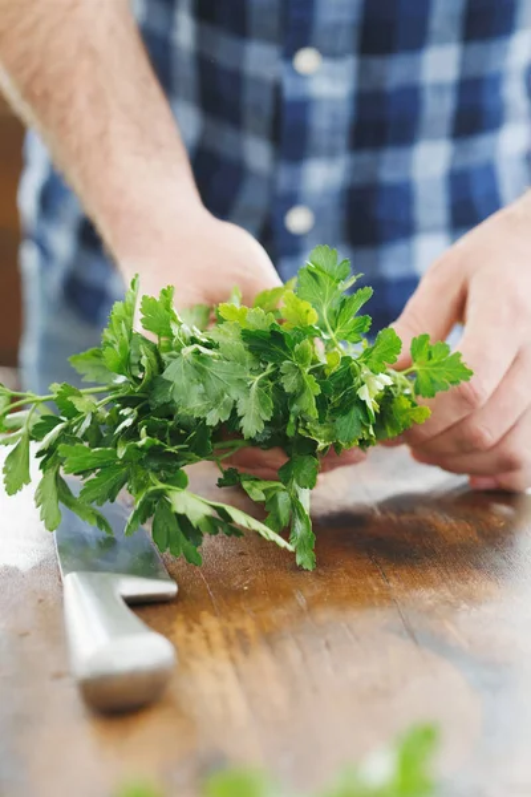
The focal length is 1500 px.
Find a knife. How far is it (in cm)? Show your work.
Position in the image: (105, 613)
Edge pixels: (73, 482), (129, 708)
Apparent size = sqrt((129 - 73)^2 + (708 - 482)^2) = 233 px
Actual size: about 8.8 cm
Distance from the camera = focal length * actual size / apparent size = 1500 * 8.8 / 233 = 56.7 cm
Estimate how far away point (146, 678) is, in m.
0.54
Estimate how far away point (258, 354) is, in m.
0.63
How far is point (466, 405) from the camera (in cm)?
72.5
